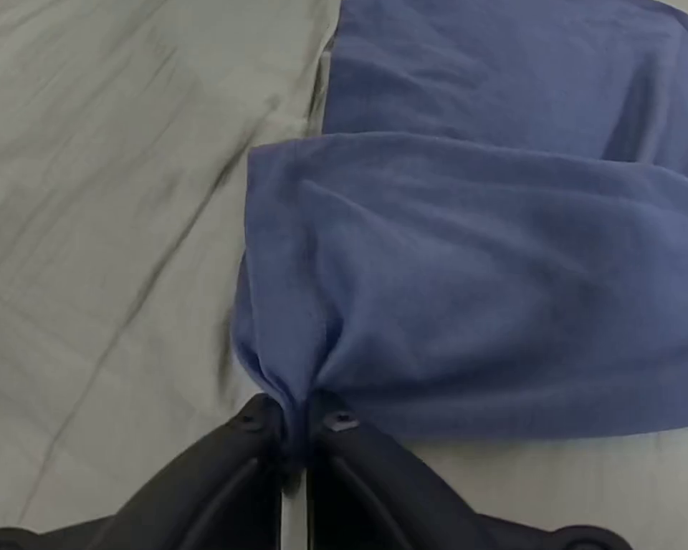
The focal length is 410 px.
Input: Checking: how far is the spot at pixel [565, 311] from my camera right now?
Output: 14.4 cm
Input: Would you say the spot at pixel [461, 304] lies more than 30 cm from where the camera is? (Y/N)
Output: N
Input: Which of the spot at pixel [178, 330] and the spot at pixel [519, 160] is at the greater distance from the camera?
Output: the spot at pixel [519, 160]
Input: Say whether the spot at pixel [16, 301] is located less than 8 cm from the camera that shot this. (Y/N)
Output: N
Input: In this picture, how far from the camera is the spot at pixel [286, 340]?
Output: 12.5 cm
